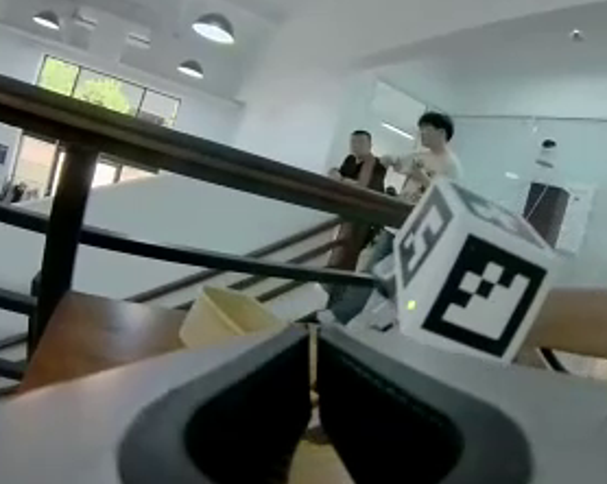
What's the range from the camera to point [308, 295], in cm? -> 256.2 centimetres
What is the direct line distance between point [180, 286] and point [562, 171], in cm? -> 339.3 centimetres
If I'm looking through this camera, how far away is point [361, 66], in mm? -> 2651 millimetres
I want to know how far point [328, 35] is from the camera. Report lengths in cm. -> 295.1 centimetres
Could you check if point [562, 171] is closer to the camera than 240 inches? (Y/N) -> Y
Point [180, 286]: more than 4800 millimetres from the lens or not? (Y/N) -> N
